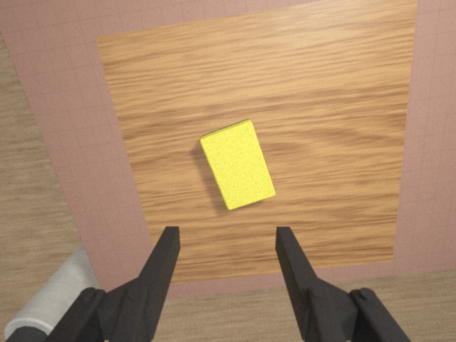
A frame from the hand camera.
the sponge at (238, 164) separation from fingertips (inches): 7.0
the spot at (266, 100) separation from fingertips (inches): 8.5
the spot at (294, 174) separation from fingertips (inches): 8.9
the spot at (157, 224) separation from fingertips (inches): 10.1
